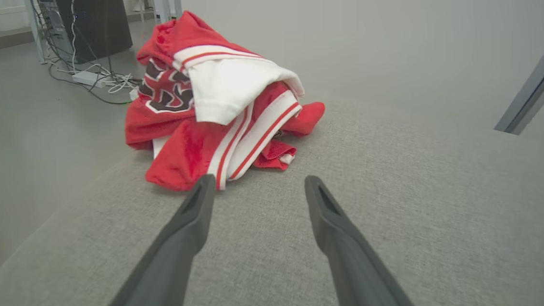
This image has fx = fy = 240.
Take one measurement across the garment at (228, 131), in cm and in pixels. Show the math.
Real size ≈ 16.1 cm
Endpoints: (143, 81), (287, 166)
Size in pixels = √((287 − 143)² + (166 − 81)²) = 167 px
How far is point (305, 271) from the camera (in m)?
0.163
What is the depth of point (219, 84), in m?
0.181
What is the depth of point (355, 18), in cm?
59.6
